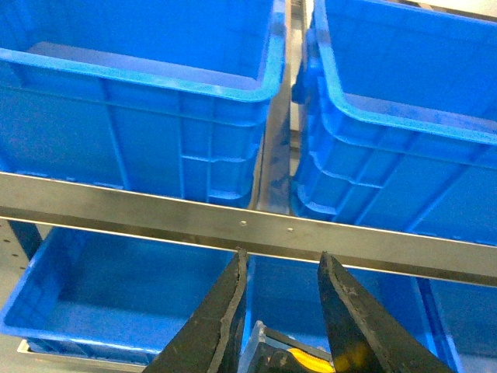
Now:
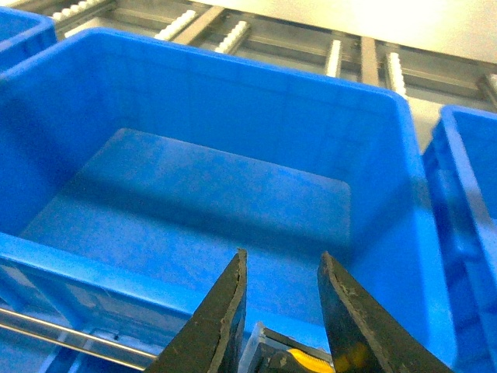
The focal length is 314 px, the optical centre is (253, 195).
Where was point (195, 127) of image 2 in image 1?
[112, 35]
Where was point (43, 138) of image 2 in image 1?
out of view
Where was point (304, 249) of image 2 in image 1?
hidden
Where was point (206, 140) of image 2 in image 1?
[125, 48]
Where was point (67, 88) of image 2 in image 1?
out of view
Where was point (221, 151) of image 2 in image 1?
[140, 59]
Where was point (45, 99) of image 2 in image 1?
out of view
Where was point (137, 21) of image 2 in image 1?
out of view
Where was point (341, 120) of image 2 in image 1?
[237, 12]
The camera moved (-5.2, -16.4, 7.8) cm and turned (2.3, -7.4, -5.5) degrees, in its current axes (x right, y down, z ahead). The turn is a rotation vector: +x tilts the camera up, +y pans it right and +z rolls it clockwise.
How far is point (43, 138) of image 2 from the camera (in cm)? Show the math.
Same point in image 1: out of view, so can't triangulate
Depth ≈ 37.6 cm
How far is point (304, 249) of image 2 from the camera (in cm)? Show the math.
Same point in image 1: hidden, so can't triangulate
Depth ≈ 40.9 cm
